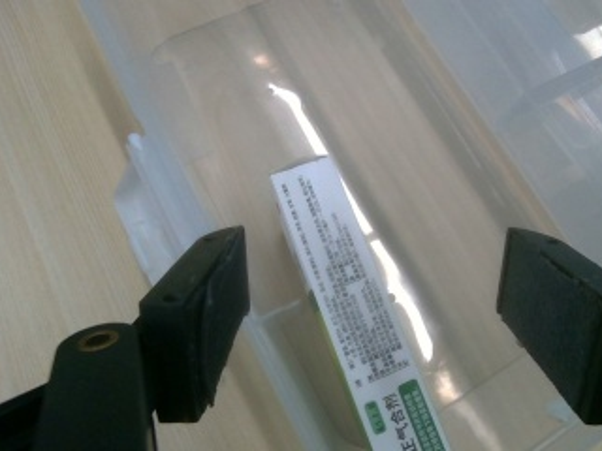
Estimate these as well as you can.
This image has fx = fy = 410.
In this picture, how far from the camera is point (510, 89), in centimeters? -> 28.6 centimeters
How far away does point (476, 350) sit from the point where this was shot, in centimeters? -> 24.5 centimeters
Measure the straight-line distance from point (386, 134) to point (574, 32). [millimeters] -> 176 millimeters
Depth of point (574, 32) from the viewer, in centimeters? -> 29.6 centimeters
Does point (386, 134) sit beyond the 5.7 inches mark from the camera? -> Yes
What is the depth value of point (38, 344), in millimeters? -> 251 millimeters
